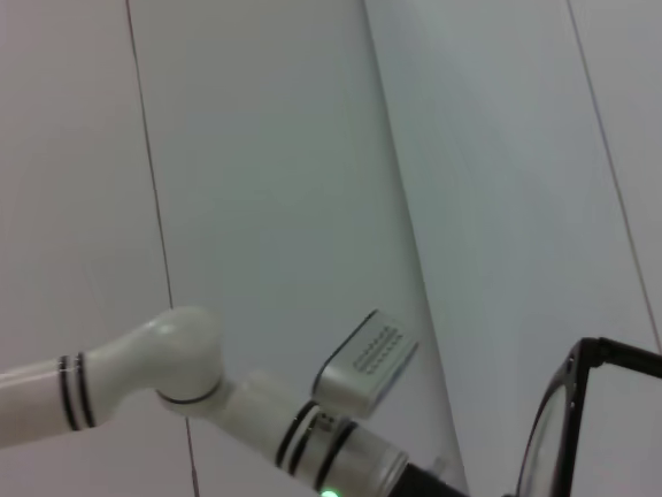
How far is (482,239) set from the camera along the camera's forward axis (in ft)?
3.111

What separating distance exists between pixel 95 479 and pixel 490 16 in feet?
2.476

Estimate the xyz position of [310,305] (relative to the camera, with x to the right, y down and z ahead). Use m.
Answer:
(-0.029, 0.082, 1.002)

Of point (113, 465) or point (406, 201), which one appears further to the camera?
point (406, 201)

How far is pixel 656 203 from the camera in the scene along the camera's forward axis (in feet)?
2.260

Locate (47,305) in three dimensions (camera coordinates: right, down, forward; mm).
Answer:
(-346, 70, 864)

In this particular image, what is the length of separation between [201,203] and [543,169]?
1.485ft

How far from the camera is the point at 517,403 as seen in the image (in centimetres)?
90.5

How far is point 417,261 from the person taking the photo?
1087mm

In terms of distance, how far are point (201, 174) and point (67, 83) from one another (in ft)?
0.671

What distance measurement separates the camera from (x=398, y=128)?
112.0cm

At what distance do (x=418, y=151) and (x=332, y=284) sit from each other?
248 millimetres

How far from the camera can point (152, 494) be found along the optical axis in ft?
2.872

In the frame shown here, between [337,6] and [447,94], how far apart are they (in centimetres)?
25.6

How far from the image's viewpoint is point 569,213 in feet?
2.613

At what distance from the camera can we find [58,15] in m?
0.934

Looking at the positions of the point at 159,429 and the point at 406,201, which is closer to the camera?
the point at 159,429

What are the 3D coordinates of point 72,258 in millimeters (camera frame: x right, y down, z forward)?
(-323, 12, 886)

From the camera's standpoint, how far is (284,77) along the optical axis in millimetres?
1046

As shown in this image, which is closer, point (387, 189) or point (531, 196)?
point (531, 196)

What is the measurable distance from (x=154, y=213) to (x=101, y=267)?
99 mm
